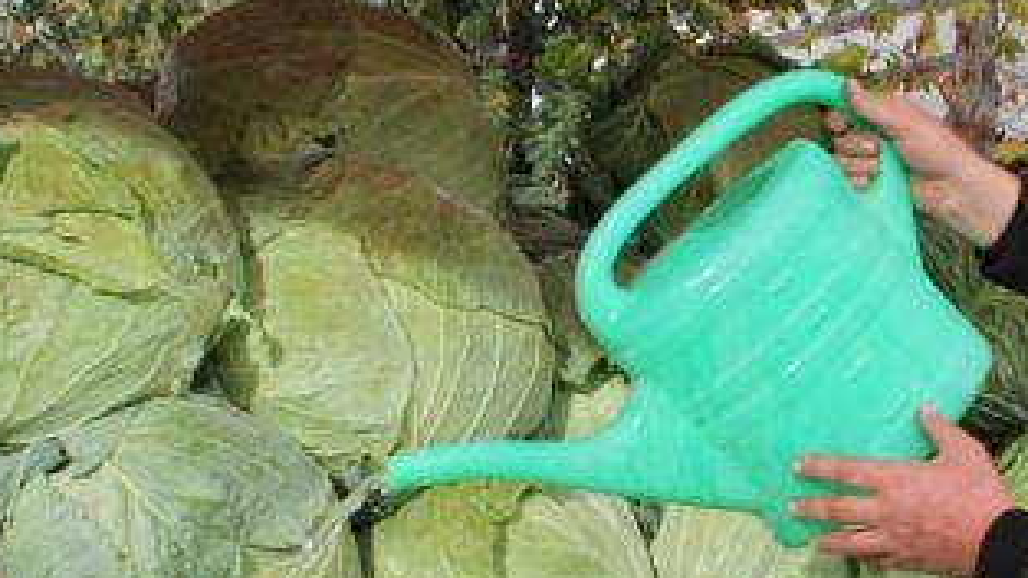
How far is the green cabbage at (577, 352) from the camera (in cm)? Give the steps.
Edge pixels: (571, 251), (581, 438)
Real size ≈ 33.3 cm
Size in the image = √((581 - 571)² + (438 - 251)²) = 187 px
Focal length ≈ 1920 px
Depth = focal length × real size / size in the image = 1920 × 33.3 / 187 = 341.9 cm
